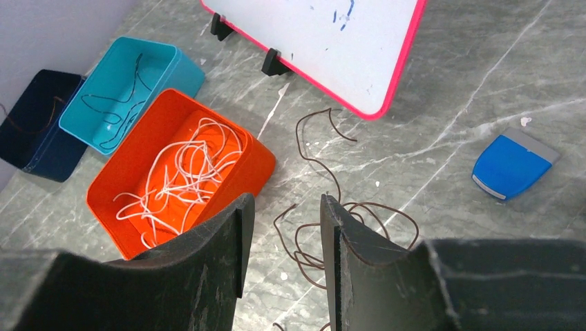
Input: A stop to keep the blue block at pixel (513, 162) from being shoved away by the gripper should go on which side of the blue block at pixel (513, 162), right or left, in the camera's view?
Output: right
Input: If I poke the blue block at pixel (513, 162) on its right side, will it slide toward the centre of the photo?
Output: yes
